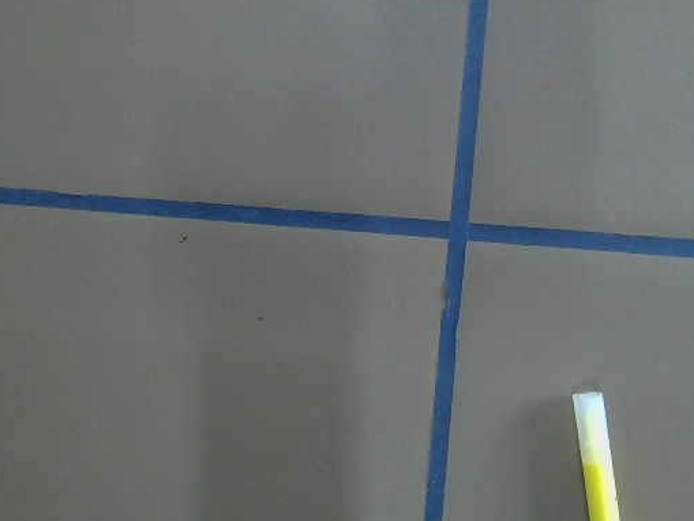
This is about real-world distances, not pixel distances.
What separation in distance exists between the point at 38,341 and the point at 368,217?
0.698 ft

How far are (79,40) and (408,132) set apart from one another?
0.670 ft

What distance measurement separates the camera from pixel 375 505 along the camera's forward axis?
0.363 m

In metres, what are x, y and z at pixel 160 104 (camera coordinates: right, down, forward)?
(-0.110, -0.092, 0.370)

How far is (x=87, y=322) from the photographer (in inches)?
14.85

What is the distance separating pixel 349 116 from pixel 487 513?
238mm

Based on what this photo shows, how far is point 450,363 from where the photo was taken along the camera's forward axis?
357mm

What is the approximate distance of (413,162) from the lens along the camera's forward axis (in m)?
0.357

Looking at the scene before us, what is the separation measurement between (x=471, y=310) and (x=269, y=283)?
116mm

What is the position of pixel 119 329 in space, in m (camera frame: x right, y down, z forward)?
(-0.136, 0.041, 0.376)

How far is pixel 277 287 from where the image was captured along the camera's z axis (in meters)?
0.366

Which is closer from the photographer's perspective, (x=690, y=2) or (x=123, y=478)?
(x=690, y=2)

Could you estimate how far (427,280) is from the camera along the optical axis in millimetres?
358

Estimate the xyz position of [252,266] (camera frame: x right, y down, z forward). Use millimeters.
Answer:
(-55, 4, 367)

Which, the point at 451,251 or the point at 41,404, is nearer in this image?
the point at 451,251

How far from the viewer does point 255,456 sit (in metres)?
0.369

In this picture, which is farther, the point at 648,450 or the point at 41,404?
the point at 41,404

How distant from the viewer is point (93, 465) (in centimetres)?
37.9

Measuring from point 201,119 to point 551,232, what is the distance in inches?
8.30

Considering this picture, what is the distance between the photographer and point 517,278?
35.3 cm

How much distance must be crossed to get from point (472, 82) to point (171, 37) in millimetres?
177
